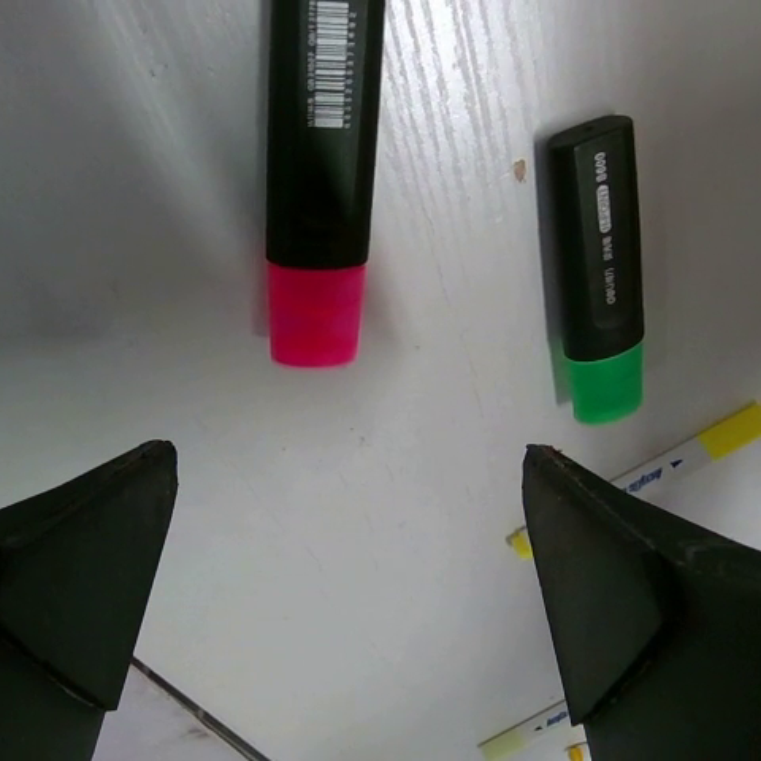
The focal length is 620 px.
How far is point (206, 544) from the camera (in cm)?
24.1
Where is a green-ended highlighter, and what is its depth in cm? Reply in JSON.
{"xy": [598, 262], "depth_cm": 18.4}
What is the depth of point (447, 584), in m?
0.296
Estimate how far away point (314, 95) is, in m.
0.139
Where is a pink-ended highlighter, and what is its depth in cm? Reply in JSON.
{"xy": [319, 159], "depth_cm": 14.7}
